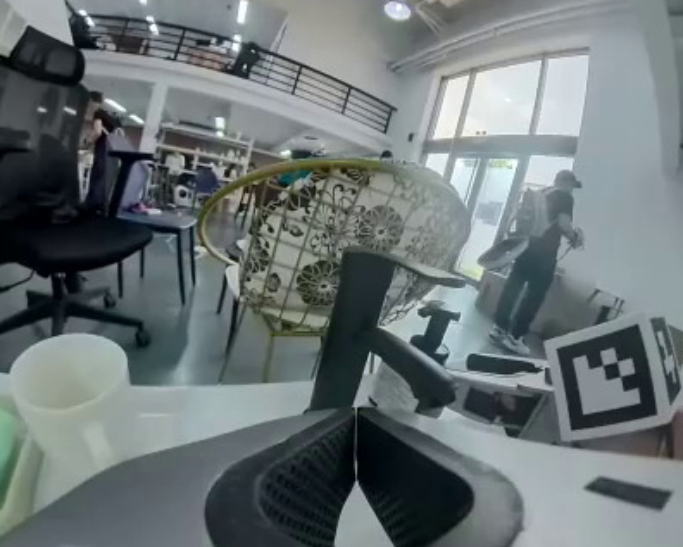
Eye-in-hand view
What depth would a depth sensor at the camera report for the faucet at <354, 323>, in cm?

It's about 20 cm away.

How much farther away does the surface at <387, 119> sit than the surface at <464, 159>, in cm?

Looks like 135 cm.

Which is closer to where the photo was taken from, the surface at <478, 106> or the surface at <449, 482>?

The surface at <449, 482> is nearer.

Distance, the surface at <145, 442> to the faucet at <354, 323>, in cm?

It's about 19 cm.

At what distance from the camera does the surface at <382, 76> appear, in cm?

I'd say 528 cm.

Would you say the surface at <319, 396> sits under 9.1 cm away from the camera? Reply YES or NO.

NO.

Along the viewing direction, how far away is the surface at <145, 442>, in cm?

That's 16 cm.

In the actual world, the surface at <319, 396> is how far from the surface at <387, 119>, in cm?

Roughly 701 cm.

